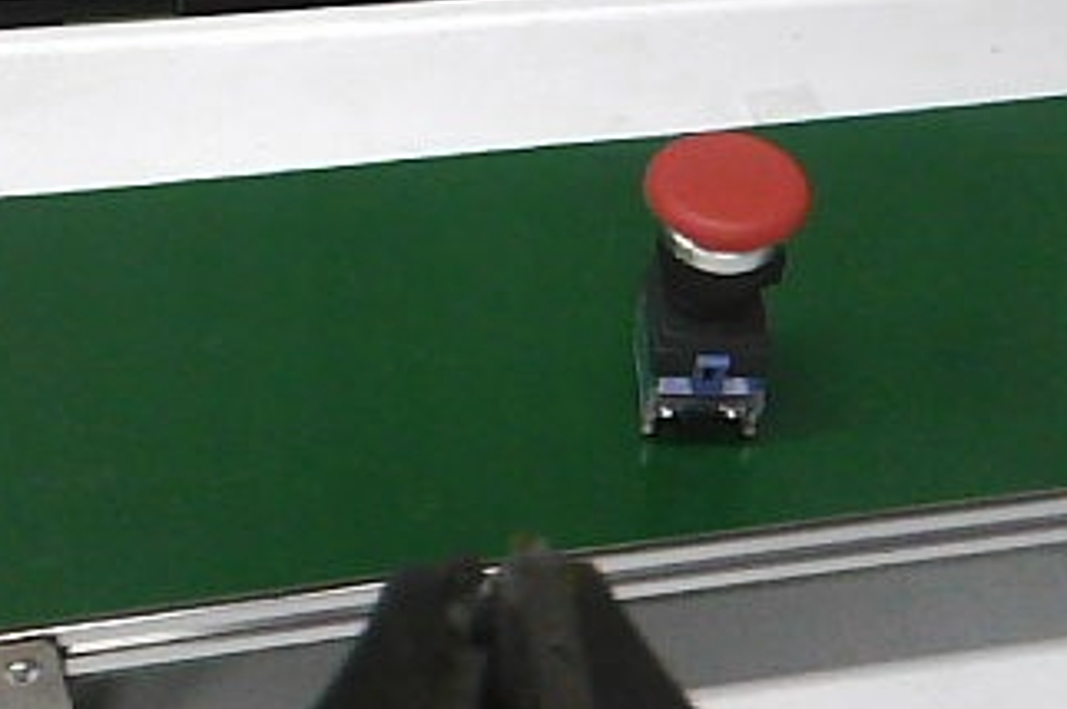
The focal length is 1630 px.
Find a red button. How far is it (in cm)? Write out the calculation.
Location: (727, 190)
Endpoints: (644, 192), (810, 192)
Size in pixels = 810 − 644 = 166 px
Actual size ≈ 3.8 cm
Depth = focal length × actual size ÷ size in pixels = 1630 × 3.8 ÷ 166 = 37.3 cm
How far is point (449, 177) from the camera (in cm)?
48.9
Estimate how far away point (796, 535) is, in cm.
40.4
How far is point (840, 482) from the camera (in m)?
0.413
